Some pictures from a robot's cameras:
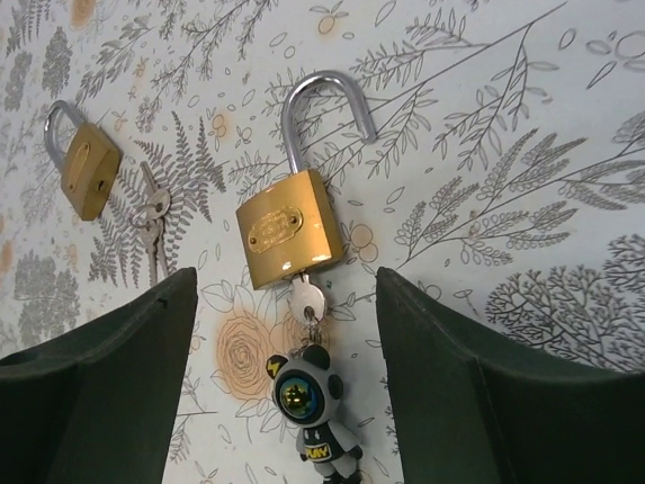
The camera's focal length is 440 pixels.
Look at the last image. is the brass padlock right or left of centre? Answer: left
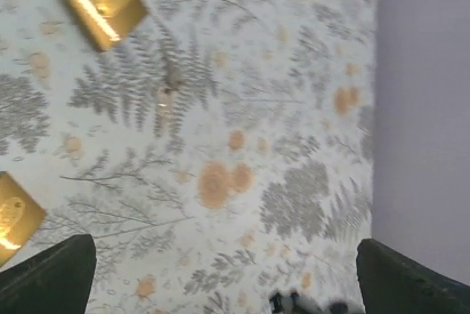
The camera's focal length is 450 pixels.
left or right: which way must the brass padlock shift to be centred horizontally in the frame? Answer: right
